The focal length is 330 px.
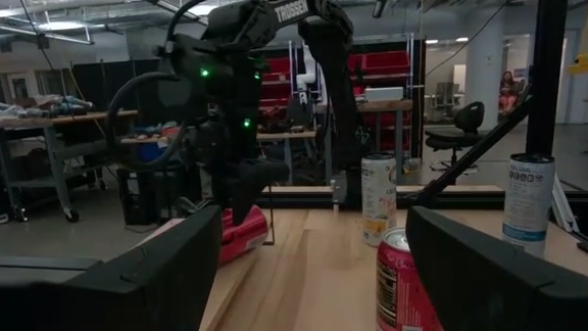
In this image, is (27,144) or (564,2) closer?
(564,2)

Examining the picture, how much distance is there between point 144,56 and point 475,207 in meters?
5.231

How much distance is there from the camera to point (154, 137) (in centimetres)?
313.4

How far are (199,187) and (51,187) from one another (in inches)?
71.59

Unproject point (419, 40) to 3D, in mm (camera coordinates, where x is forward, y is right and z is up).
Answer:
(3534, 1339, 1339)

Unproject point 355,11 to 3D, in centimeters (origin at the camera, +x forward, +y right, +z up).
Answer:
(478.6, 89.5, 222.8)

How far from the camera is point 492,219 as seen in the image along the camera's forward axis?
65.7cm

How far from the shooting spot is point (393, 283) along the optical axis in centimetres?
30.5

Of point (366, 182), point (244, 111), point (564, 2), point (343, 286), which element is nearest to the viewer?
point (244, 111)

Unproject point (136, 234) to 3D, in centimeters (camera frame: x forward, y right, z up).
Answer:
(281.0, -135.2, -59.1)

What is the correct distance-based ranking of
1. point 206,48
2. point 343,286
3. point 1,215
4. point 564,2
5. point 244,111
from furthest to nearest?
1. point 1,215
2. point 564,2
3. point 343,286
4. point 244,111
5. point 206,48

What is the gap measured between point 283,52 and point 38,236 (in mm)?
2982

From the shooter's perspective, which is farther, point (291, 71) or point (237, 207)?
point (291, 71)

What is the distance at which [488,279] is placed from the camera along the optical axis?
0.072m

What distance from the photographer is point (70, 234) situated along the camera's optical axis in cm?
288.5

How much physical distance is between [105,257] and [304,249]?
2383 millimetres

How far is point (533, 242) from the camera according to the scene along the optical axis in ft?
1.614

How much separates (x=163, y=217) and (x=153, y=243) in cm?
320.0

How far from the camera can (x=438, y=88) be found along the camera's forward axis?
15.439 feet

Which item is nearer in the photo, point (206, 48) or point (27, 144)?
point (206, 48)

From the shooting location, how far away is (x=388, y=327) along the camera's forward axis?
12.61 inches

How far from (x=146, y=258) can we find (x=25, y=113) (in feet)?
13.626

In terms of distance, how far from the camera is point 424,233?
0.098m
